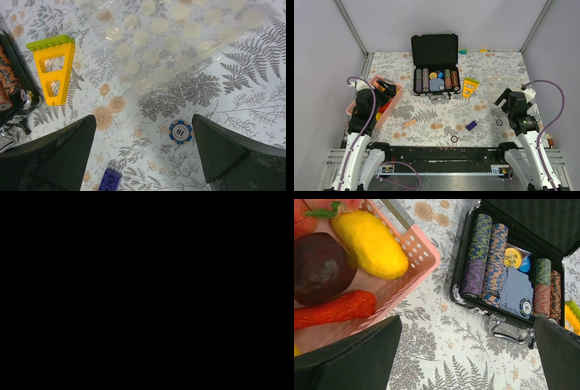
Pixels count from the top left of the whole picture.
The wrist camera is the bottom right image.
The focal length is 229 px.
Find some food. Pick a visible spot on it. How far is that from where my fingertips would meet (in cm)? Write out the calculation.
Where the fingertips would meet: at (466, 321), depth: about 14.9 cm
Food: at (369, 242), depth: about 30.3 cm
Forward = object depth - fingertip depth = 30.3 - 14.9 = 15.4 cm
Right of the fingertips: about -13.2 cm
Down from the fingertips: about -8.5 cm
Straight-line distance = sqrt(forward^2 + right^2 + down^2) = sqrt(15.4^2 + (-13.2)^2 + (-8.5)^2) = 22.0 cm
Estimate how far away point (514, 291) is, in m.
0.48
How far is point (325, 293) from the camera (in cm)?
26.3
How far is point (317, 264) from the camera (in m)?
0.25
